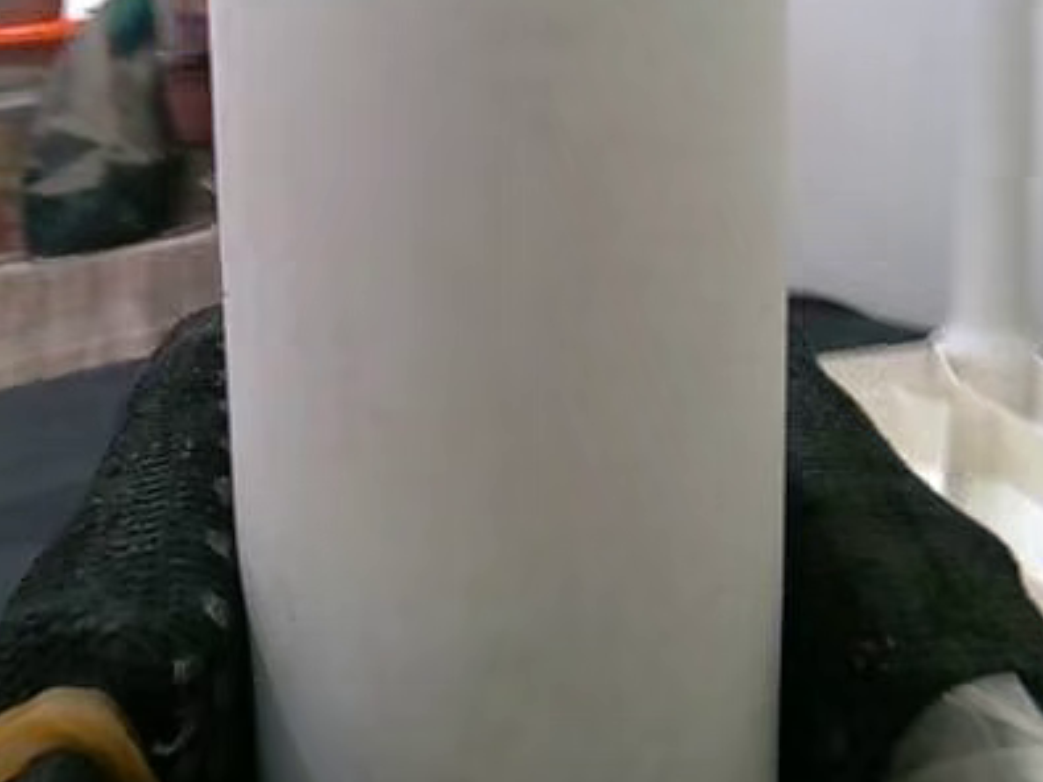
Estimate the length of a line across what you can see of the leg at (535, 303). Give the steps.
True size ≈ 3.1 cm
Endpoints: (225, 303), (782, 303)
Apparent size = 782 - 225 = 557 px
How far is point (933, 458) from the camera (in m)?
0.483
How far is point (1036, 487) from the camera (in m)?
0.440
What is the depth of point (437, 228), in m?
0.055
